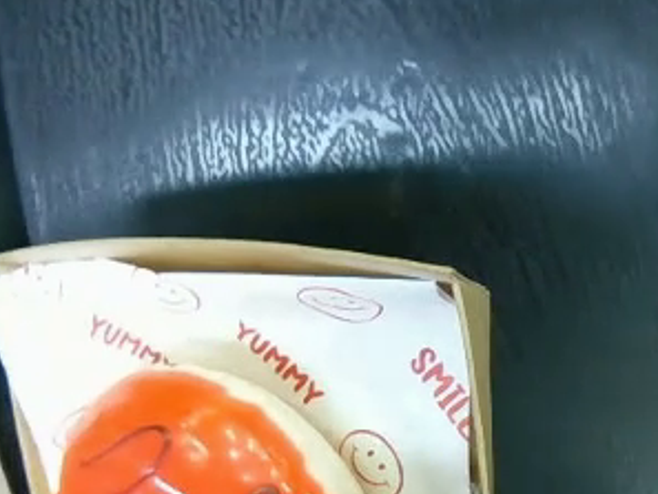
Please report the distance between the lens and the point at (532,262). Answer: 0.224 meters.
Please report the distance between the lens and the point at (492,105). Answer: 0.218 meters.
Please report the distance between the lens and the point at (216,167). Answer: 0.236 meters.
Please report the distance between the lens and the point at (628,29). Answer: 0.206 meters.
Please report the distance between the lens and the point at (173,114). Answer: 0.236 meters.
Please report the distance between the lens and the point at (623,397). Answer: 0.227 meters.
